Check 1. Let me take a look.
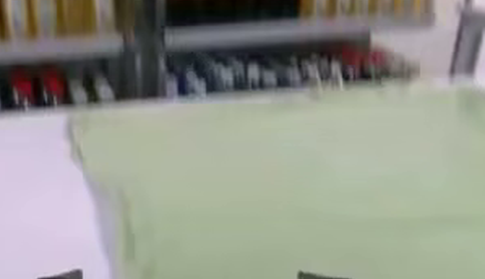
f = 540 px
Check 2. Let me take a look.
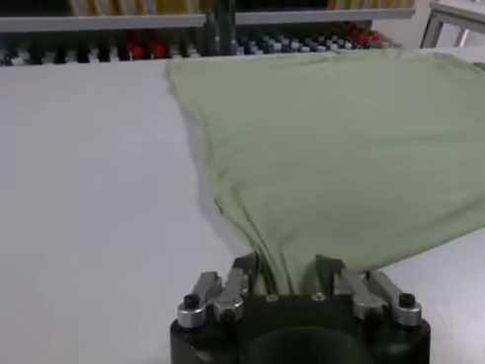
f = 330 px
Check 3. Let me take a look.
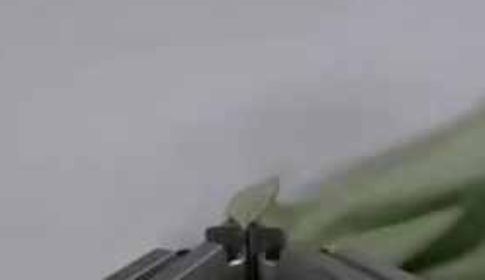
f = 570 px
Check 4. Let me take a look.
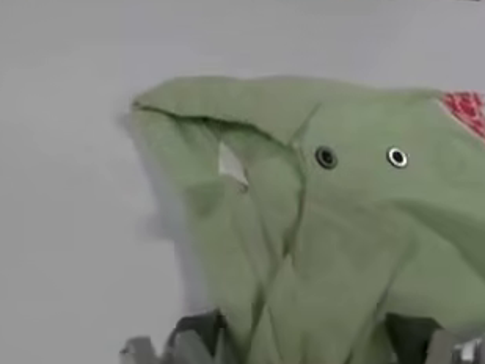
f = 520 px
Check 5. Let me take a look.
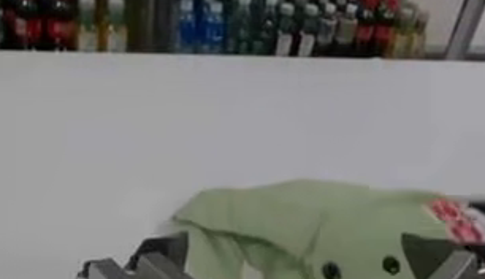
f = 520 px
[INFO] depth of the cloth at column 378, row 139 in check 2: 372 mm
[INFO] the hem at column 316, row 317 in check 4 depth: 234 mm
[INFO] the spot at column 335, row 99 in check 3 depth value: 384 mm
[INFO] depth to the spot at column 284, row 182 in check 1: 430 mm
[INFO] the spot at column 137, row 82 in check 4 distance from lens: 380 mm
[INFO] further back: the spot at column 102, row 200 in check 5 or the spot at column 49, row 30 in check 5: the spot at column 49, row 30 in check 5
